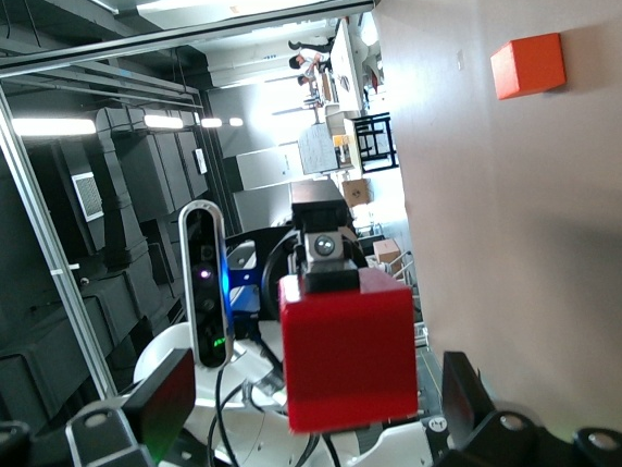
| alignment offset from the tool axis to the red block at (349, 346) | 10 mm right, 7 mm up |
